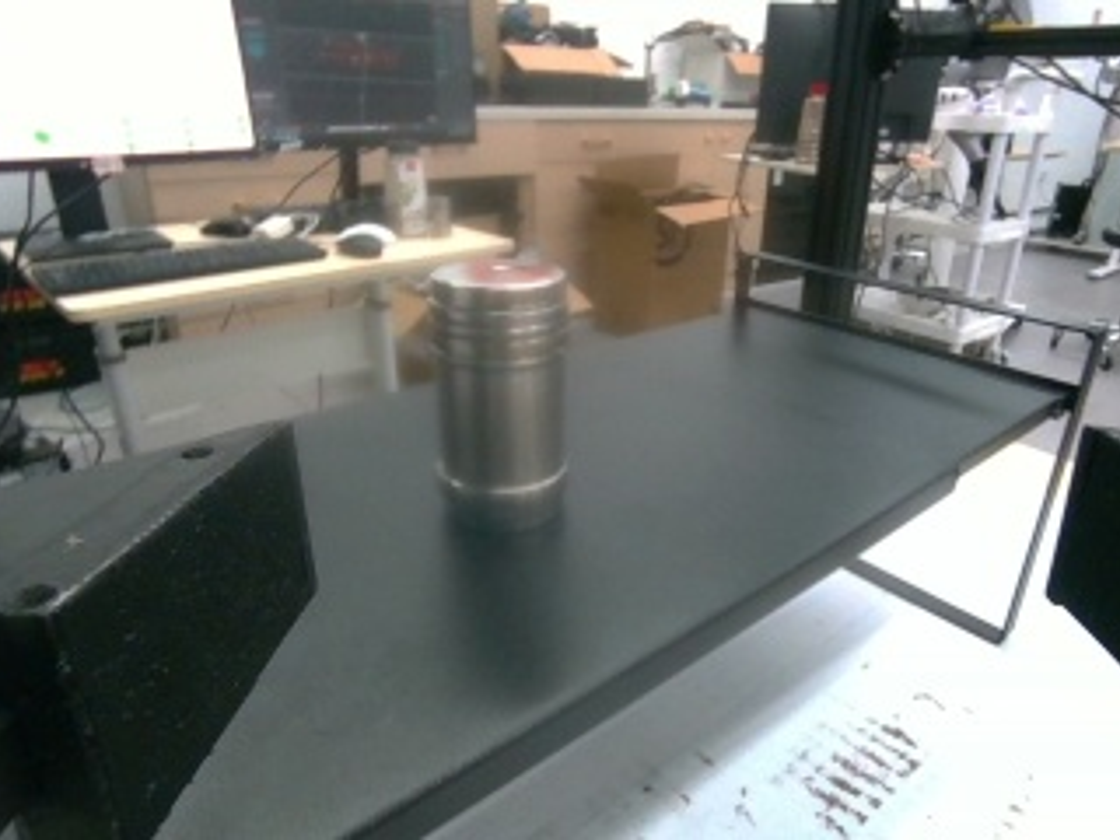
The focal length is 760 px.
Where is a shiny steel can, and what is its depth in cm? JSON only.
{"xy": [495, 299], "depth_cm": 21.1}
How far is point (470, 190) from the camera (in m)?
2.658
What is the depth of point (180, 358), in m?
1.577
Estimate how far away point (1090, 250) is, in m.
4.649
